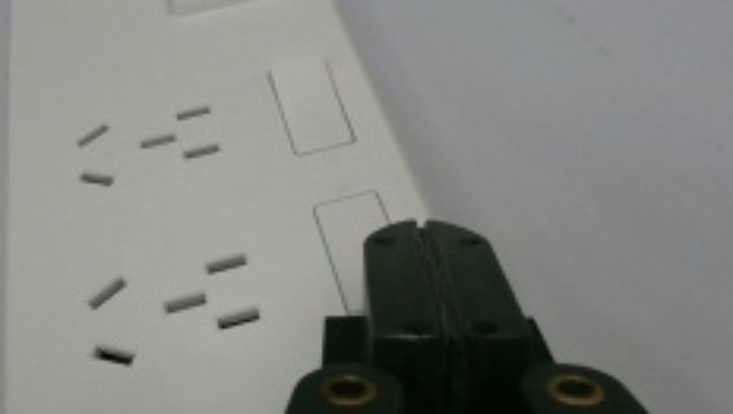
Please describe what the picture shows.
The picture shows a black gripper in front of a white power strip with slotted sockets, which rests on a plain pale grey surface.
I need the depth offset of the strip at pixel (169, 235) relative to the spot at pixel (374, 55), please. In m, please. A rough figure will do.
-0.07
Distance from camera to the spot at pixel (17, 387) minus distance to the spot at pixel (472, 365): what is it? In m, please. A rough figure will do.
0.05
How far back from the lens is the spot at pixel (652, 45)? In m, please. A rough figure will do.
0.20
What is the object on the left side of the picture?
A white power strip
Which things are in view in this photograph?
A white power strip and a black gripper
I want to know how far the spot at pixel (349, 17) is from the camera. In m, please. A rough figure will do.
0.22
